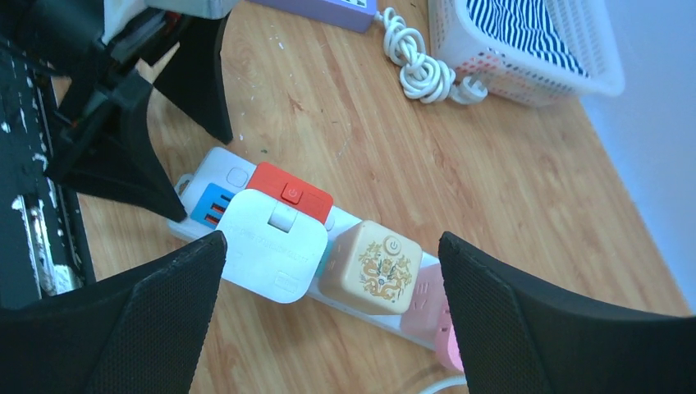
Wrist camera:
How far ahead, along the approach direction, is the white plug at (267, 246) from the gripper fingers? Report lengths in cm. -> Around 3.1 cm to go.
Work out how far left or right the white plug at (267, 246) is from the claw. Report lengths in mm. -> 40 mm to the left, approximately.
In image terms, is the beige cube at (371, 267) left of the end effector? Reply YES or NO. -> NO
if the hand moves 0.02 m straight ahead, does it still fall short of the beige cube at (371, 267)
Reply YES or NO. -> YES
